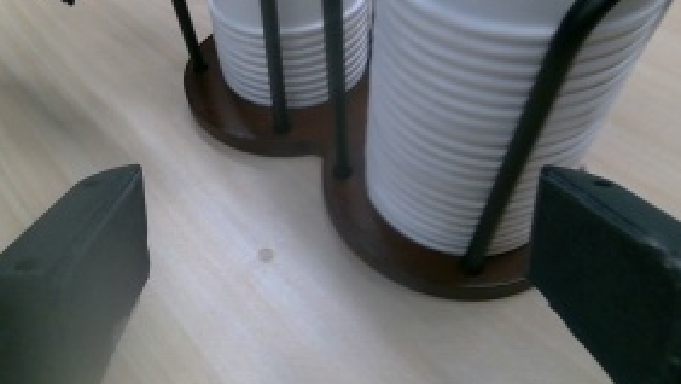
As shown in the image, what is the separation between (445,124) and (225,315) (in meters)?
0.107

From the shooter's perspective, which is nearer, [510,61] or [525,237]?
[510,61]

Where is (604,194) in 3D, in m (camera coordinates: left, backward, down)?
(-0.043, -0.090, 0.000)

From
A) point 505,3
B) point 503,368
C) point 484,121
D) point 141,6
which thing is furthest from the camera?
point 141,6

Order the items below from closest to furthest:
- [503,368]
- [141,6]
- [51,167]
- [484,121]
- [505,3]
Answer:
[505,3] → [484,121] → [503,368] → [51,167] → [141,6]

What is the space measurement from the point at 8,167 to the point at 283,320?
0.526 ft

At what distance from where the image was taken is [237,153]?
24.6 centimetres

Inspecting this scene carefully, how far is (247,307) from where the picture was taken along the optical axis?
19.8 centimetres

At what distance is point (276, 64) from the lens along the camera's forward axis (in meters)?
0.208

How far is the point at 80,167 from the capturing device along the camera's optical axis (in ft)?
0.793

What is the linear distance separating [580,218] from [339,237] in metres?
0.135

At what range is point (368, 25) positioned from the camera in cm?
24.6

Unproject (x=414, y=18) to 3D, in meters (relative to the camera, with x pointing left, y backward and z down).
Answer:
(-0.019, -0.134, -0.045)

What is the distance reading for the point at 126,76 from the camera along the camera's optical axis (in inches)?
11.16

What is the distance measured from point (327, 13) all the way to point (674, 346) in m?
0.123

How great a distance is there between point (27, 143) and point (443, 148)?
21.2cm

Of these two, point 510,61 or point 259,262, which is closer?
point 510,61

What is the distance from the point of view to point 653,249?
0.075 meters

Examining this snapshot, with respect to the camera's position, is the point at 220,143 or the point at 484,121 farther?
the point at 220,143

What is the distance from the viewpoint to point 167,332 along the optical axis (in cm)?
19.2

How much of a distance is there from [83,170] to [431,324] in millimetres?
171

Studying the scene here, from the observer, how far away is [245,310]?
197mm

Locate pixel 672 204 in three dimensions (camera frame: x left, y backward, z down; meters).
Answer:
(-0.135, -0.228, 0.004)
